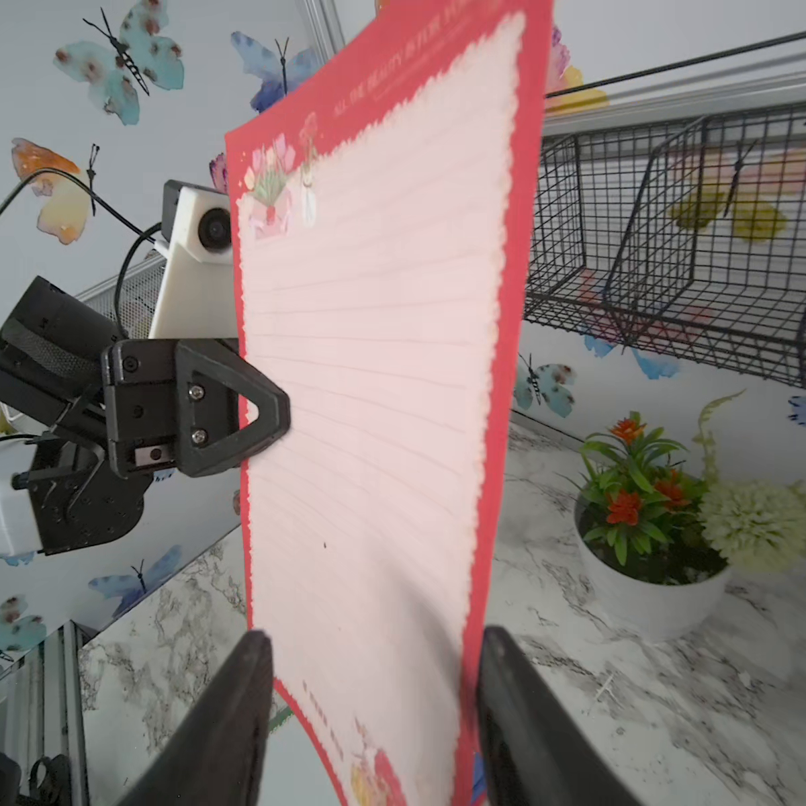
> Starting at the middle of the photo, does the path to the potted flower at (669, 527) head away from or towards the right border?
Towards
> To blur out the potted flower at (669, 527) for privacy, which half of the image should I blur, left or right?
Right
